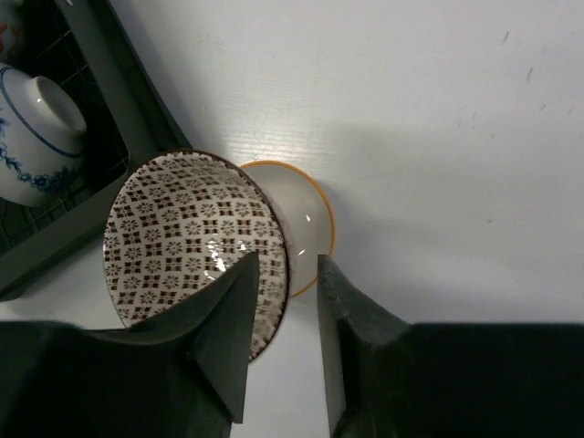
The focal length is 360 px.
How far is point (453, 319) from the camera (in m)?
0.305
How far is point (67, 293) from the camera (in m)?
0.389
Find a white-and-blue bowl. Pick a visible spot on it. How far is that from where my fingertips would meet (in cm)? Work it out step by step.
Where the fingertips would meet: pixel (286, 261), depth ≈ 14.9 cm
White-and-blue bowl: pixel (36, 128), depth ≈ 24.9 cm
Forward = object depth − fingertip depth = 24.9 − 14.9 = 10.0 cm
Right of the fingertips ≈ -17.9 cm
Down from the fingertips ≈ -8.1 cm
Total distance = √(forward² + right² + down²) = √(10.0² + (-17.9)² + (-8.1)²) = 22.0 cm
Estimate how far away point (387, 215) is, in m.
0.315
